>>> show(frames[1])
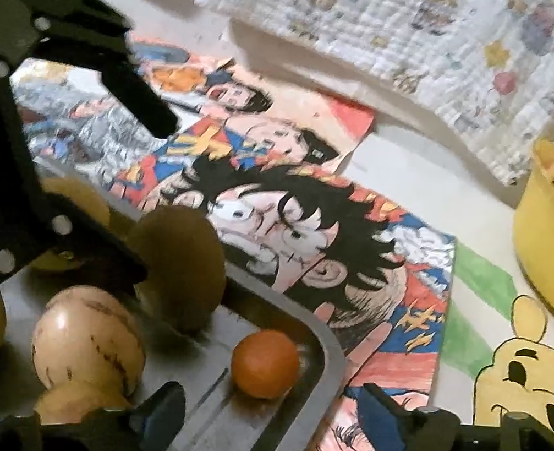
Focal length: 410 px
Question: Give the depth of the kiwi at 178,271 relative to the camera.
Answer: I'd say 190 mm.

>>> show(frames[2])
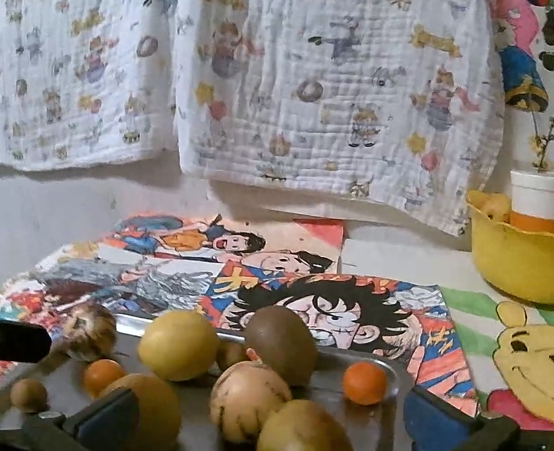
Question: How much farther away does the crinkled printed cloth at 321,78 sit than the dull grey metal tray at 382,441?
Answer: Something like 319 mm.

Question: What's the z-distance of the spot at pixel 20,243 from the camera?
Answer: Around 804 mm.

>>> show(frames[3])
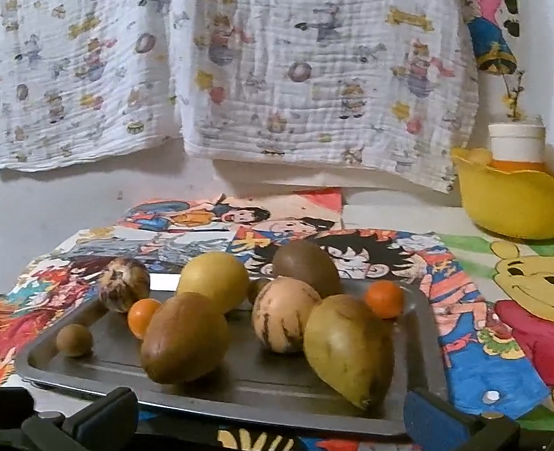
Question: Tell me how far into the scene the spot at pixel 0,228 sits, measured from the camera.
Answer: Maybe 834 mm.

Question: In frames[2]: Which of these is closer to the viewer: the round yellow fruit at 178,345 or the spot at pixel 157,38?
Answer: It looks like the round yellow fruit at 178,345 is nearer.

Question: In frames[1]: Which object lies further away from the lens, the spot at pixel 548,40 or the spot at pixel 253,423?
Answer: The spot at pixel 548,40 is further.

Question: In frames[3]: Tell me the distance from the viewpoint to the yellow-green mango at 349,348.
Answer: 216 mm or so.

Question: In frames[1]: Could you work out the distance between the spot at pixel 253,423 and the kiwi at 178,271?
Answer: It's about 82 mm.

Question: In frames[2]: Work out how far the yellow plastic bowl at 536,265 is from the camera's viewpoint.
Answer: The depth is 392 mm.

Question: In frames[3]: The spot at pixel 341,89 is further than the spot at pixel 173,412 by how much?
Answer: by 393 mm

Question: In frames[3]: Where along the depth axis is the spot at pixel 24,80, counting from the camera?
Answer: I'd say 696 mm.

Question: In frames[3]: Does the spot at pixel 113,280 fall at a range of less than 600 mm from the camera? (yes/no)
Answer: yes

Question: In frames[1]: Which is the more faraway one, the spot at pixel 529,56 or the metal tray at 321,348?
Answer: The more distant is the spot at pixel 529,56.

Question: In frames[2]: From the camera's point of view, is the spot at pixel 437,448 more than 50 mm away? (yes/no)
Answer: yes

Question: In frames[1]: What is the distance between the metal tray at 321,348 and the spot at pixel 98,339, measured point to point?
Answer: 118 mm

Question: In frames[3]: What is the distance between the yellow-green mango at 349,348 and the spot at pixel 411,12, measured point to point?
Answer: Around 540 mm, point to point.

